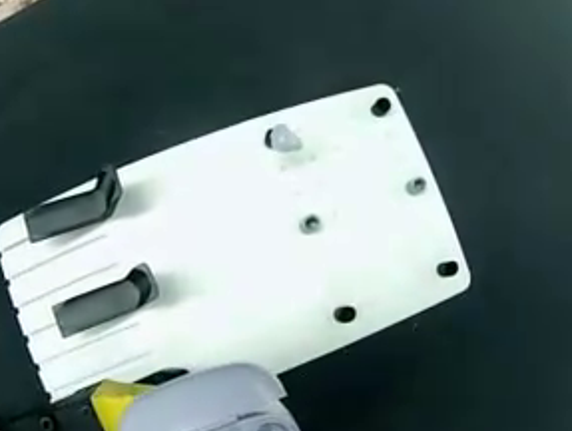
Does the black stands at (106,300) fall at a range of less than 160 mm from the camera? Answer yes or no.
no

Estimate the camera's range to the spot at pixel (264,348). Measure in millimetres.
250 mm

What is the Euclidean distance between the black stands at (106,300) and the spot at pixel (122,380) in millimetres?
57 mm

Tell me how far into the scene the spot at pixel (122,380) sits, measured from the camera. Measure in millimetres.
234 mm

Find the real distance, not the image one, between the spot at pixel (393,42) and the spot at pixel (427,374). Measure in millimetres.
255 mm

Is the distance from the camera to the spot at pixel (393,42) smaller than the distance from the camera to the spot at pixel (427,374)? Answer yes or no.
no

The spot at pixel (66,314) is how far from the camera in millimetres?
212 mm

